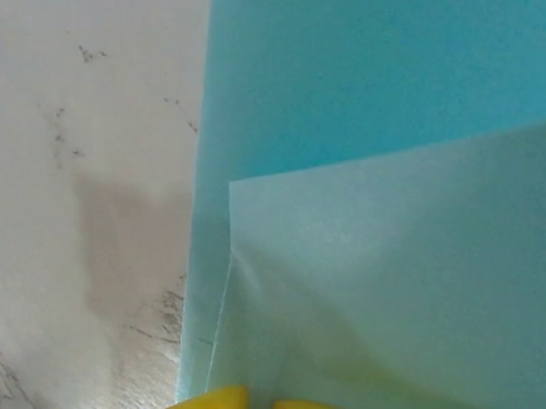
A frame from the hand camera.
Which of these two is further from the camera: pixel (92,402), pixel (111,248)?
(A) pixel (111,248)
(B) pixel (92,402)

(B)

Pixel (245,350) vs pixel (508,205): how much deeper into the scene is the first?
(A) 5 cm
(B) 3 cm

(B)

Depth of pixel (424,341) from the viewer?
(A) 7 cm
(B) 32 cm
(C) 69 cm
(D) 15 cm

(A)

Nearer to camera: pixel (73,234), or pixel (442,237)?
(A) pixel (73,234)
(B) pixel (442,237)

(B)

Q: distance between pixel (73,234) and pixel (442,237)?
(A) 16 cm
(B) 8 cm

(B)

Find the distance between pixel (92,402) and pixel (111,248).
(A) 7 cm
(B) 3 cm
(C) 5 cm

(C)

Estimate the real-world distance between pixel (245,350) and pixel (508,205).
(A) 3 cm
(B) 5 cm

(B)

